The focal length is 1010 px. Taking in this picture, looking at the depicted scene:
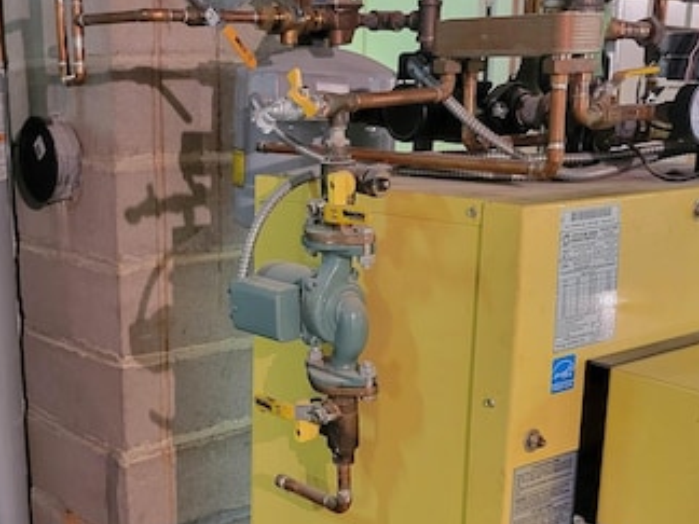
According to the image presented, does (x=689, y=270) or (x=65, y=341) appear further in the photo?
(x=65, y=341)

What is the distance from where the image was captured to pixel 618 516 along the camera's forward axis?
1003mm

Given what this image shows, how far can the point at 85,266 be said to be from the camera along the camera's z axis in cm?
170

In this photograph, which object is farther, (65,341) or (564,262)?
(65,341)

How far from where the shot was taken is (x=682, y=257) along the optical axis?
3.58 ft

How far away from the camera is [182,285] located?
1.71 m

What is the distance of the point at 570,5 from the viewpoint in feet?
3.75

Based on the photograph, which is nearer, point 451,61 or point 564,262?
point 564,262

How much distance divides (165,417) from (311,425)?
2.35ft

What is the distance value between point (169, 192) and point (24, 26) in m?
0.42

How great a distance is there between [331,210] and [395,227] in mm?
70

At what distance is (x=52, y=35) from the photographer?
1.72 metres

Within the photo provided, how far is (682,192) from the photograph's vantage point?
1.07 meters

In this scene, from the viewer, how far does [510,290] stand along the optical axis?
3.02ft

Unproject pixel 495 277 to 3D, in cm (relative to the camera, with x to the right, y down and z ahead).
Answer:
(13, 1, 93)

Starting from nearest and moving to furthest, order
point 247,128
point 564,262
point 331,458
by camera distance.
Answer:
point 564,262 < point 331,458 < point 247,128

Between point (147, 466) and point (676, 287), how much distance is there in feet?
3.23

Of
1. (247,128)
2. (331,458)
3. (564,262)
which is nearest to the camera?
(564,262)

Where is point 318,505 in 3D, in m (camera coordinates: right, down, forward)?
(-0.04, 0.28, 1.15)

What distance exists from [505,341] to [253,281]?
27 centimetres

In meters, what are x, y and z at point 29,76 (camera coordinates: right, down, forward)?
(-0.57, -0.33, 1.80)

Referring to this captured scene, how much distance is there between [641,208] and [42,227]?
1.15 meters

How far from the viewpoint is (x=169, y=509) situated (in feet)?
5.76
